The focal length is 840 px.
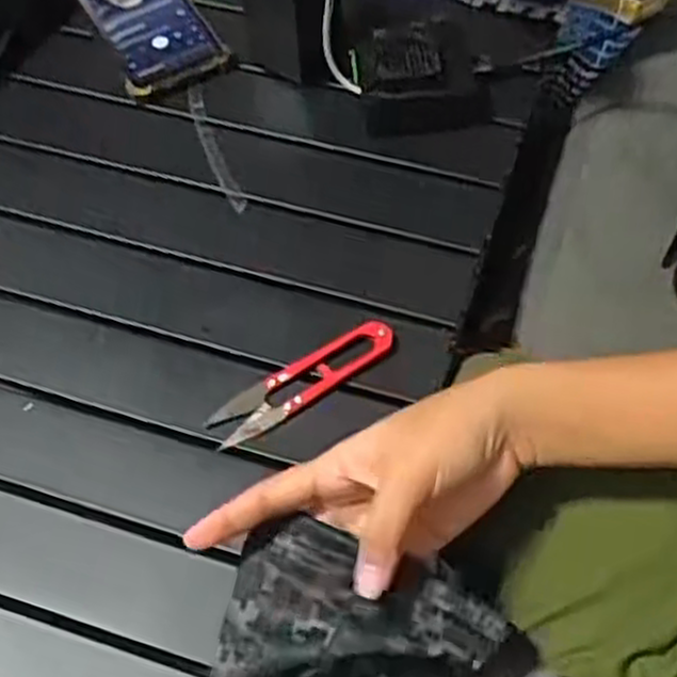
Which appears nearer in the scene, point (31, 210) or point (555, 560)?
point (555, 560)

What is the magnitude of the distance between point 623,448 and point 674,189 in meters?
0.36

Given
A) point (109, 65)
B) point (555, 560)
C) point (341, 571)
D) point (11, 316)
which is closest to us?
point (341, 571)

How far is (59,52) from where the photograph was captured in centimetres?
65.5

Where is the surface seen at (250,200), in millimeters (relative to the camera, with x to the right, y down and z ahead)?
(-59, -91, 573)

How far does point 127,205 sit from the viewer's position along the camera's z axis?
22.55 inches

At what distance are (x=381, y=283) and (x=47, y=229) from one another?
0.23 meters

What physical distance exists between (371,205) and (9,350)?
0.25 m

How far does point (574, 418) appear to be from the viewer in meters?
0.39

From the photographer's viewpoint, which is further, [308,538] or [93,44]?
[93,44]

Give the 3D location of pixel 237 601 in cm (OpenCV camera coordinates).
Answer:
(-4.9, 12.7, 39.8)

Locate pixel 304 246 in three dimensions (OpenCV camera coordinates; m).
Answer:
(-0.022, -0.058, 0.550)

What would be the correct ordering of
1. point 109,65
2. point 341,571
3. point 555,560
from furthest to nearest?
point 109,65, point 555,560, point 341,571

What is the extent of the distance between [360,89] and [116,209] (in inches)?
7.17

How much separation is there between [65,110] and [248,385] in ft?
0.90

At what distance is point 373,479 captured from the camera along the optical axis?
381mm

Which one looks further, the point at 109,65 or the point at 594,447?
the point at 109,65

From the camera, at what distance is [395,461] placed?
382 millimetres

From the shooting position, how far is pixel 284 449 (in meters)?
0.47

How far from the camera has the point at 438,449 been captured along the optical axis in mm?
379

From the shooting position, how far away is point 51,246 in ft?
1.82

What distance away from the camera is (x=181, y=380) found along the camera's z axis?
49.7 cm

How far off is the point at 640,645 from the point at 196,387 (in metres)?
0.28
